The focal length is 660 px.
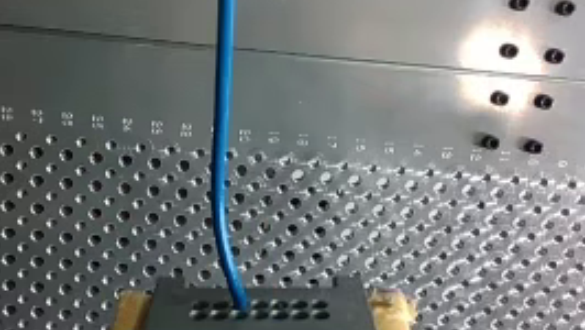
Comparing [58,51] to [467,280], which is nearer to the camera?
[58,51]

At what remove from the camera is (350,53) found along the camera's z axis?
1.450 ft

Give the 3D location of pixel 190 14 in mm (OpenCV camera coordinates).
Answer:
(-65, -95, 428)

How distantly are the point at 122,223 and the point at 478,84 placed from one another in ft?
0.848

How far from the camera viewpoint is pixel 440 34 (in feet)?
1.457

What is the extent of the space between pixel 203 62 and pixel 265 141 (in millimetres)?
66

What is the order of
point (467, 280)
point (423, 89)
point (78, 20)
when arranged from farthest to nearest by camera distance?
point (467, 280) > point (423, 89) > point (78, 20)

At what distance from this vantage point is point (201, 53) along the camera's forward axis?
1.421ft

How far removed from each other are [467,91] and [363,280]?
0.149 meters

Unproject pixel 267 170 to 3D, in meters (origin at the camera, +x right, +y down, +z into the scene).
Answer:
(-0.017, 0.004, 0.457)

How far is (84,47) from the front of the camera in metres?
0.426

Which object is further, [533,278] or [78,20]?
[533,278]

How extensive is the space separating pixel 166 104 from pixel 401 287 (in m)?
0.212

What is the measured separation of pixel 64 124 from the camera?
1.428ft

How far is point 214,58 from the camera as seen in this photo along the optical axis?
0.435 meters

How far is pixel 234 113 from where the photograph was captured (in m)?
0.443

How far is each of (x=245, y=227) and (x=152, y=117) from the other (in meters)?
0.099

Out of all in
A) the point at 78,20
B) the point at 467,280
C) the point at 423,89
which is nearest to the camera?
the point at 78,20

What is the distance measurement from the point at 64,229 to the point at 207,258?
102mm

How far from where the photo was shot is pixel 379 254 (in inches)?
18.69

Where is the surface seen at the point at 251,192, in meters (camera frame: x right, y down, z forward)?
(-0.028, 0.019, 0.456)

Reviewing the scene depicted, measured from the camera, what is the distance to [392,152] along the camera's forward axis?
1.506 ft

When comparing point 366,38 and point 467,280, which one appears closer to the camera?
point 366,38
